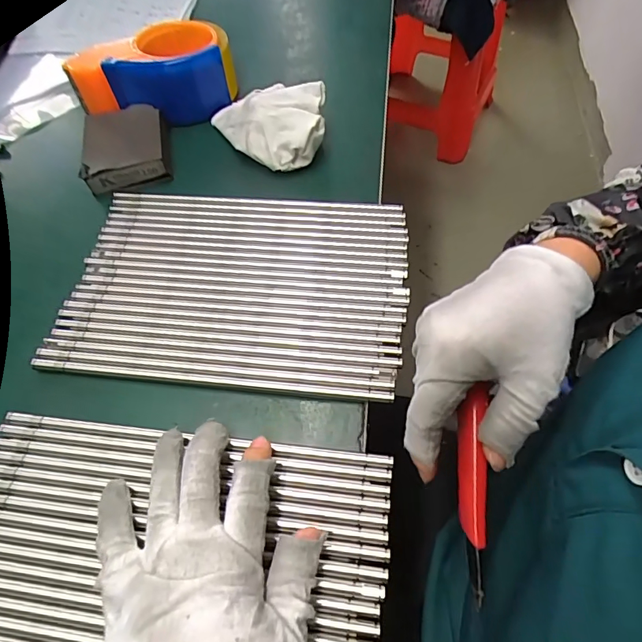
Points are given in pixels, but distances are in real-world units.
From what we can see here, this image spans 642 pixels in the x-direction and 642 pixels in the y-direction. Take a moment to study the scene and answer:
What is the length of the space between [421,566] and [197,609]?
0.755 feet

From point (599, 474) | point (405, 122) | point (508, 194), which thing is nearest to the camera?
point (599, 474)

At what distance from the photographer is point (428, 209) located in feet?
4.382

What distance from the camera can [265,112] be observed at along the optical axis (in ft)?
1.231

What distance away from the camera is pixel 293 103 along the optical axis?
1.249 ft

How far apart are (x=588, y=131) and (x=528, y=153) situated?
0.181 meters

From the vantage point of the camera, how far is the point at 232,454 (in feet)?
0.871

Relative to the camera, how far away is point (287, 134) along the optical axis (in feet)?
1.210

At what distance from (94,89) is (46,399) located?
11.05 inches

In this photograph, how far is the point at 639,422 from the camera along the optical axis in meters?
0.174

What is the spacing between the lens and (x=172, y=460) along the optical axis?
0.252 m

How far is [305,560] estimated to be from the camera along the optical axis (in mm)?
215

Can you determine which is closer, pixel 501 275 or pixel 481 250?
pixel 501 275

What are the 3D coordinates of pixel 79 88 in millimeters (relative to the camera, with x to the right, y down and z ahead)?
(-217, -209, 400)

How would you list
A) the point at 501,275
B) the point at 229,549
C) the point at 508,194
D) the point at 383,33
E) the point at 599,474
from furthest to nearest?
1. the point at 508,194
2. the point at 383,33
3. the point at 501,275
4. the point at 229,549
5. the point at 599,474

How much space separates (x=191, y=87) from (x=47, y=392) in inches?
11.44

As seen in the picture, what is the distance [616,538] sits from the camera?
157 mm

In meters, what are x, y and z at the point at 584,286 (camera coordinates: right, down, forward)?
(0.135, -0.018, 0.227)

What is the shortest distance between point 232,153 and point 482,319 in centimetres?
28.2

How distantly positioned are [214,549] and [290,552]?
0.036m

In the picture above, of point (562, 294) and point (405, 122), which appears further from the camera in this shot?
point (405, 122)

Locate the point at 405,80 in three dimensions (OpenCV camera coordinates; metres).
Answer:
(0.291, -0.826, 1.527)

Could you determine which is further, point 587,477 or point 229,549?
point 229,549
